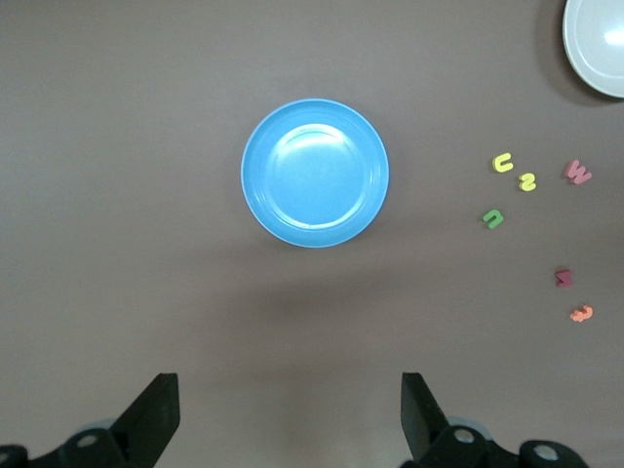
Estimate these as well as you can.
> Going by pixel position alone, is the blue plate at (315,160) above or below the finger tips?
above
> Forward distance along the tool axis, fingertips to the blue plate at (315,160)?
about 14.5 in
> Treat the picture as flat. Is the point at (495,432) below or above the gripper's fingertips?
below
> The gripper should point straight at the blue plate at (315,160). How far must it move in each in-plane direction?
right by 0.4 in, up by 5.4 in
